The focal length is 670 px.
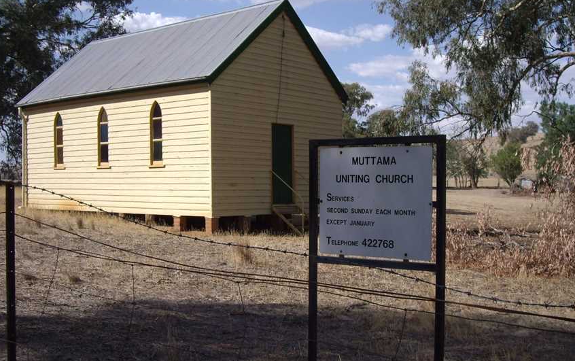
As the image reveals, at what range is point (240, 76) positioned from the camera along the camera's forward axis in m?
18.0

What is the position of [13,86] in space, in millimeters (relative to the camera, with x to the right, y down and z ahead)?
(-16133, -5571, 39429)

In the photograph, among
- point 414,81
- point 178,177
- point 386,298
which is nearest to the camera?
point 386,298

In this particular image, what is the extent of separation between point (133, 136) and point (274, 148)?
13.5ft

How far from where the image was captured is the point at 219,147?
1730 cm

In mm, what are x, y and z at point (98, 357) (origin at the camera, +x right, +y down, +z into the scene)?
(-1818, 1703, 6424)

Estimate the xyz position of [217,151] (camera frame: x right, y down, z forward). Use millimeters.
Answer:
(-1811, -753, 17218)

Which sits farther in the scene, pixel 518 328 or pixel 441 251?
pixel 518 328

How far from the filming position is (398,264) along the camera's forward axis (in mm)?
5067

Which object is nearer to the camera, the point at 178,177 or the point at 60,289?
the point at 60,289

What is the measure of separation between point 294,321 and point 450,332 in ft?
6.08

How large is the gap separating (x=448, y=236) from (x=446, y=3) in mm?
9558

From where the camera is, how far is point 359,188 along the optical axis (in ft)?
16.9

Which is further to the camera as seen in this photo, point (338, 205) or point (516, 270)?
point (516, 270)

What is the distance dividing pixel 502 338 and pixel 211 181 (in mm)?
10566

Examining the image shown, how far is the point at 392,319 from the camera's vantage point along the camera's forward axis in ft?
27.4

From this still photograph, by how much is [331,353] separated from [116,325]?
2549 mm

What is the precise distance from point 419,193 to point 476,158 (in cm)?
1673

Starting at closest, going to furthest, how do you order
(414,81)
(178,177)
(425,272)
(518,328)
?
1. (518,328)
2. (425,272)
3. (178,177)
4. (414,81)

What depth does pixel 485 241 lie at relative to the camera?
46.1 feet

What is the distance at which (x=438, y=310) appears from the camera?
4.96 m

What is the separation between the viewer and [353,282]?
426 inches

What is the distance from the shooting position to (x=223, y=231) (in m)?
17.7
